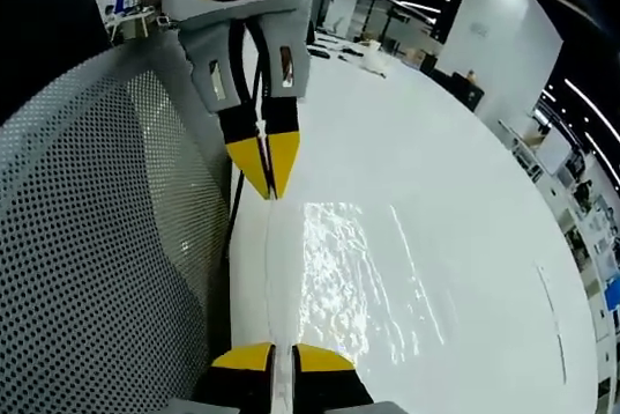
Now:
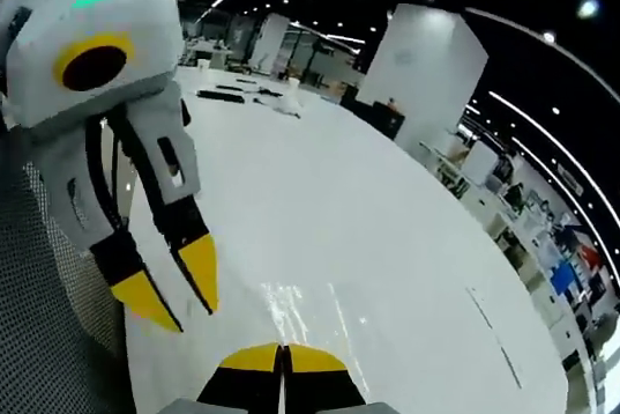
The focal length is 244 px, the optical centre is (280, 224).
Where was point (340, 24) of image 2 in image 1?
out of view
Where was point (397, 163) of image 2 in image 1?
[477, 134]
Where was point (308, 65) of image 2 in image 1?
[384, 31]
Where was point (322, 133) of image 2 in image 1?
[407, 94]
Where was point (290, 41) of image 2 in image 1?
[363, 6]
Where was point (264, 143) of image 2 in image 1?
[355, 95]
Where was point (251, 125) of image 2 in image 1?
[339, 78]
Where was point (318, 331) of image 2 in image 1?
[410, 264]
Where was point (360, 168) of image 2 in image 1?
[444, 130]
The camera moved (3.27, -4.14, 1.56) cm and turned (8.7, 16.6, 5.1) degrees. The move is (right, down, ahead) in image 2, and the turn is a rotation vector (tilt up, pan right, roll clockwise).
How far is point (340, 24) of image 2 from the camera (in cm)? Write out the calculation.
In image 1: out of view, so can't triangulate
Depth ~ 402.0 cm
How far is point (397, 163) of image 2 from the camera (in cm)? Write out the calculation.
In image 1: (477, 134)
Lens distortion: too large to triangulate
Depth ~ 88.9 cm
